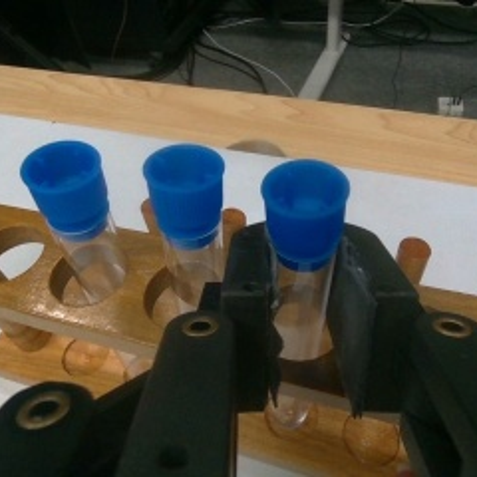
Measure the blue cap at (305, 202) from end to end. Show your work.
Physical span ≈ 1.9 cm
Opposite edges: (305, 159), (305, 269)
Span in the image = 269 - 159 = 110 px
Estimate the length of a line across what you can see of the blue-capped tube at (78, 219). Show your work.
Physical span ≈ 1.5 cm
Opposite edges: (51, 234), (107, 204)
Span in the image = √((107 - 51)² + (234 - 204)²) = 64 px
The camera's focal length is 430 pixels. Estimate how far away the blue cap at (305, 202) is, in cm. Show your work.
Distance from the camera = focal length · physical span / span in the image = 430 · 1.9 / 110 = 7.4 cm
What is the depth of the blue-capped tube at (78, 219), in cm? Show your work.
Distance from the camera = focal length · physical span / span in the image = 430 · 1.5 / 64 = 10.1 cm
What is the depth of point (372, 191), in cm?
25.6
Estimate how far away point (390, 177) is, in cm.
26.3
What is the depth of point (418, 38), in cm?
164.3
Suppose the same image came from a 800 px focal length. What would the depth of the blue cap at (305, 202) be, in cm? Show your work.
Distance from the camera = focal length · physical span / span in the image = 800 · 1.9 / 110 = 13.8 cm
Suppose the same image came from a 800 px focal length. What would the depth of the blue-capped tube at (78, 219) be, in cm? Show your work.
Distance from the camera = focal length · physical span / span in the image = 800 · 1.5 / 64 = 18.8 cm
